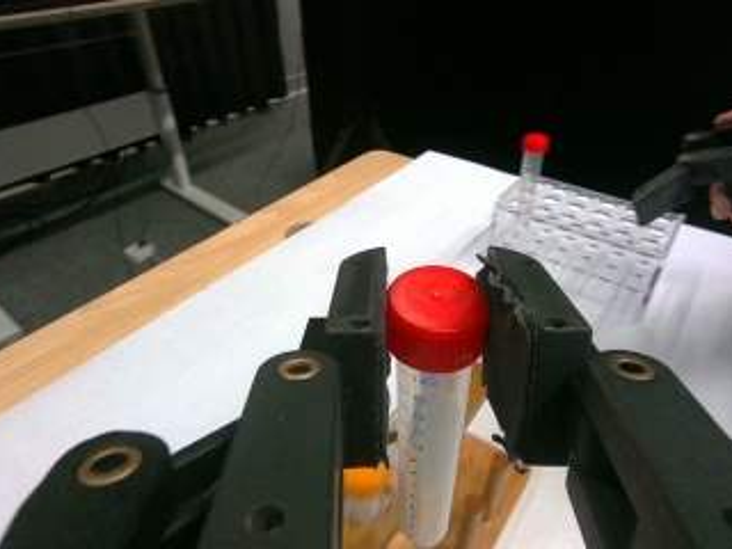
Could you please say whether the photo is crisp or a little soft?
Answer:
It's a little soft.
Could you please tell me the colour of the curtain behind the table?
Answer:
It's black.
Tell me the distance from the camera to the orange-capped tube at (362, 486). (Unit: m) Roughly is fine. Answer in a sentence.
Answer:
The orange-capped tube at (362, 486) has a depth from the camera of 0.2 m.
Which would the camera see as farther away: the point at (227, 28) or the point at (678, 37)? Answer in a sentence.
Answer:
Between the point at (227, 28) and the point at (678, 37), the more distant from the lens is the point at (227, 28).
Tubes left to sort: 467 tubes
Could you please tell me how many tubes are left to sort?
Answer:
467 tubes.
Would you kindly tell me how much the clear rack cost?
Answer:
Sorry, the photo can't show its price.
